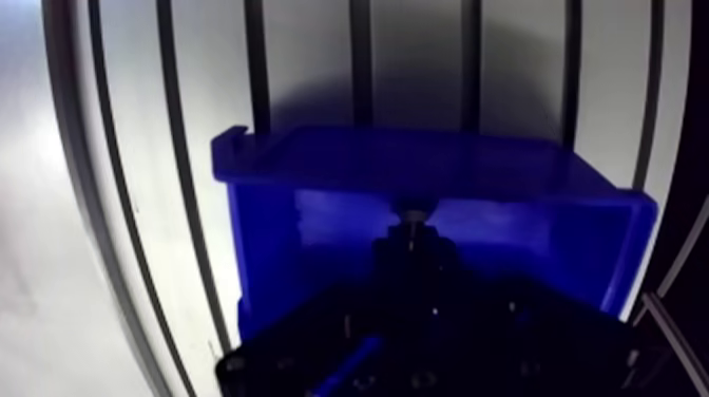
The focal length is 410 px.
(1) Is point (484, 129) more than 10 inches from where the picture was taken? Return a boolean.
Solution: False
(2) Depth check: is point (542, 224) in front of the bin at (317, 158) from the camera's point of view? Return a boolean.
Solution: False
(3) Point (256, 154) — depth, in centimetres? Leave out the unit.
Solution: 14.8
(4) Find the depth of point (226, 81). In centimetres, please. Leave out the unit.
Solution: 18.8
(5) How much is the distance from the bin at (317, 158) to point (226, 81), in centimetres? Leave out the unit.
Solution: 7.8
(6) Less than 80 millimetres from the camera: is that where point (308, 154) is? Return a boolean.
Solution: False
